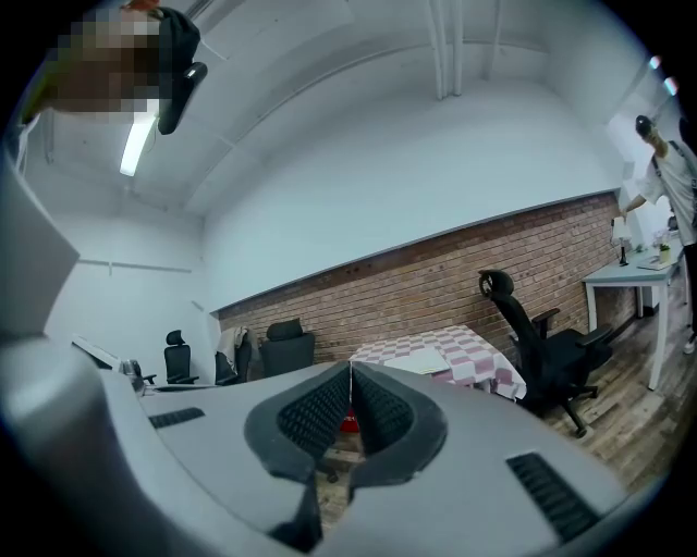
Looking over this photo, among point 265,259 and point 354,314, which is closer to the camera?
point 354,314

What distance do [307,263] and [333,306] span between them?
0.439 metres

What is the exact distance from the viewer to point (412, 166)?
1116mm

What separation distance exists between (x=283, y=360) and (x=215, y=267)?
188.2 cm

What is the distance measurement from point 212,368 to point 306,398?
10.014 ft

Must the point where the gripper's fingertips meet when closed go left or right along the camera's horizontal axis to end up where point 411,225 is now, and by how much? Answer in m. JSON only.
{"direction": "right", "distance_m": 0.447}

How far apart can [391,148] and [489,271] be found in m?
1.238

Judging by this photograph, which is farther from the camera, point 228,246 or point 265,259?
point 228,246

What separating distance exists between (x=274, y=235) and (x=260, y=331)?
113.3cm

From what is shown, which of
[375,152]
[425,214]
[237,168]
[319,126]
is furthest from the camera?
[237,168]

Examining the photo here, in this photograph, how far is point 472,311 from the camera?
40.71 inches

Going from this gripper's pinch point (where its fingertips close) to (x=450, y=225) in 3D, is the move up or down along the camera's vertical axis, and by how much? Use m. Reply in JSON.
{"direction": "up", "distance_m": 0.421}

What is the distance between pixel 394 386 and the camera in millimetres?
71

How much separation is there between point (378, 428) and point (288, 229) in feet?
5.491

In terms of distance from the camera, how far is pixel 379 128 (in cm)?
122.4

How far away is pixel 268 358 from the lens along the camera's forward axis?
49.08 inches

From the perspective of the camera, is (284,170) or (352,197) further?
(284,170)

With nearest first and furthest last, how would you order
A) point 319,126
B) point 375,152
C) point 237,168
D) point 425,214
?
point 425,214 → point 375,152 → point 319,126 → point 237,168

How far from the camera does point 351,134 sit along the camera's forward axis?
4.358 ft

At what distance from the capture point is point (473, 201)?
0.949 meters

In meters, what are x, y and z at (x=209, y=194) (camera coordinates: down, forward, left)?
(-1.371, 2.013, 2.260)

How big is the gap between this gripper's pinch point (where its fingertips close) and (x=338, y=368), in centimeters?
1.2

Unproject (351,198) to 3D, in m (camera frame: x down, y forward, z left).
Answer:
(-0.669, 1.290, -0.014)

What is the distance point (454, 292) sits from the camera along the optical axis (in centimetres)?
109.2

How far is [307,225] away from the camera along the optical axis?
1.435 metres

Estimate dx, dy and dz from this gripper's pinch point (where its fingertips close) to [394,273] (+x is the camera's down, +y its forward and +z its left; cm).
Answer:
(-9.4, 115.9, -36.1)

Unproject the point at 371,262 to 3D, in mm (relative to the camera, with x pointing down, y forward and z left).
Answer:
(-132, 1336, -183)
